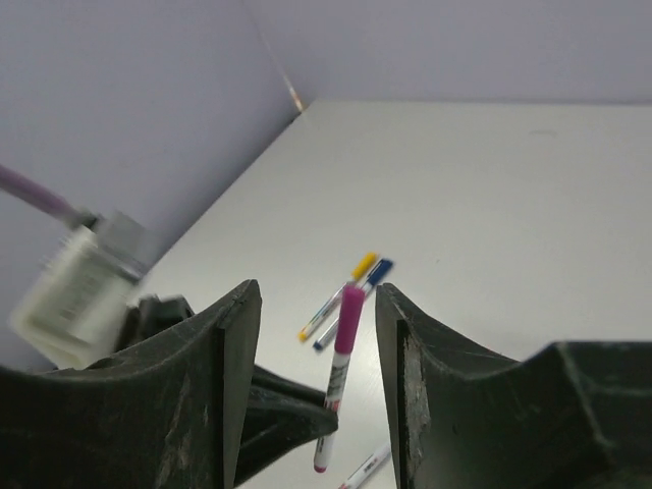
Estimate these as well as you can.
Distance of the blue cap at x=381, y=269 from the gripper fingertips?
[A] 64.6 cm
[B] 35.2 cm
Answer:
[B] 35.2 cm
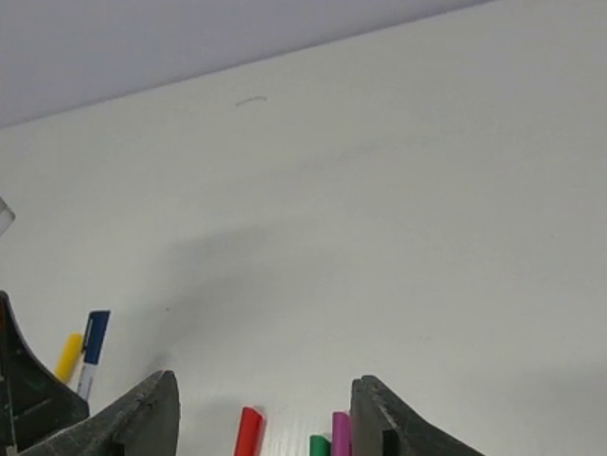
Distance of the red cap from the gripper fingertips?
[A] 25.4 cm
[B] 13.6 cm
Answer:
[A] 25.4 cm
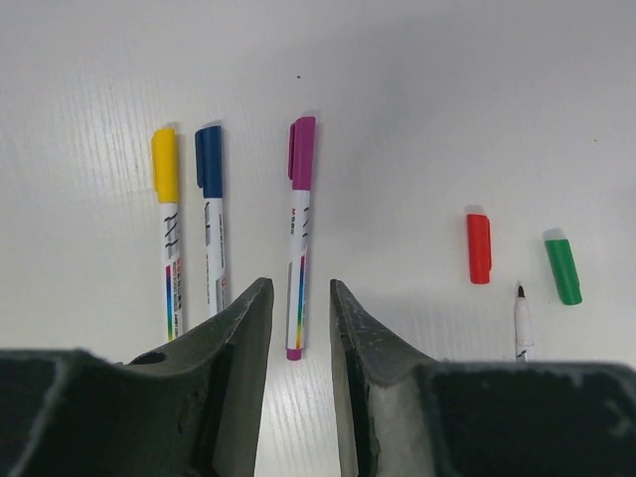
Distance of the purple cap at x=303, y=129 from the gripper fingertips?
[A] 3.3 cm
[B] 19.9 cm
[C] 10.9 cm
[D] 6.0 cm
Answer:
[C] 10.9 cm
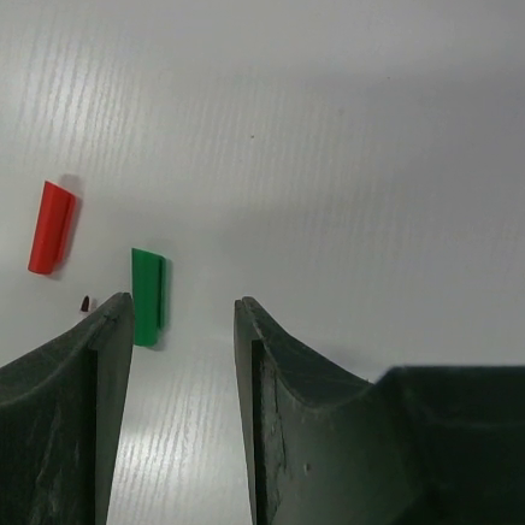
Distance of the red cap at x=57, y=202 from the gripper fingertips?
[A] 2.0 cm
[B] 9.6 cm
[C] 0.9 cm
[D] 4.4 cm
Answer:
[B] 9.6 cm
